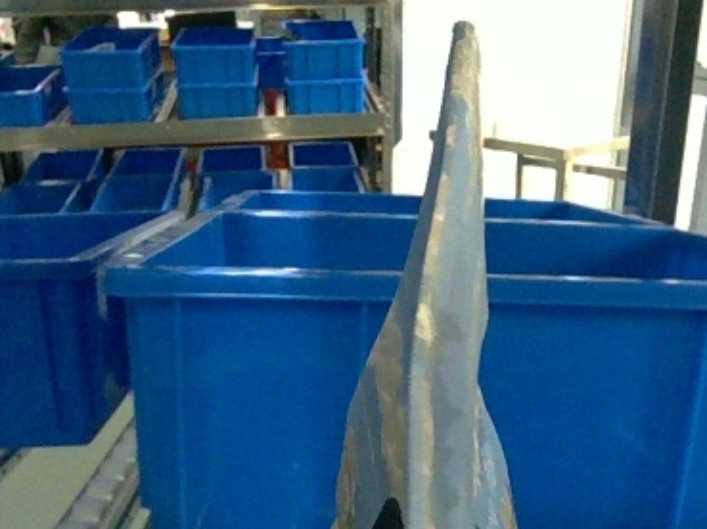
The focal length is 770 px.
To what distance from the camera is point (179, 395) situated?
1.335ft

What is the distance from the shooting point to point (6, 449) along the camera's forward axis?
652 mm

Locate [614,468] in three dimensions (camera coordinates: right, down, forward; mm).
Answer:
(146, 114, 417)

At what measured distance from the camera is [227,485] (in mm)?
415

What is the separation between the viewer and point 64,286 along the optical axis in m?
0.623

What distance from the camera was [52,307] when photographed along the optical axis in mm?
626

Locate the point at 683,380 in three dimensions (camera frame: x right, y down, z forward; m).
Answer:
(0.181, 0.064, 0.413)

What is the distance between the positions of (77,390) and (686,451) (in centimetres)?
47.9

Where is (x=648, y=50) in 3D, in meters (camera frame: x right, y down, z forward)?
(0.335, -0.240, 0.892)

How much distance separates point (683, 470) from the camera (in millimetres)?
425

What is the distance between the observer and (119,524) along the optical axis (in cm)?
56.8

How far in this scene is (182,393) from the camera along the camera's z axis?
0.407 metres

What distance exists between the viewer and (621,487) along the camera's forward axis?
1.378 ft
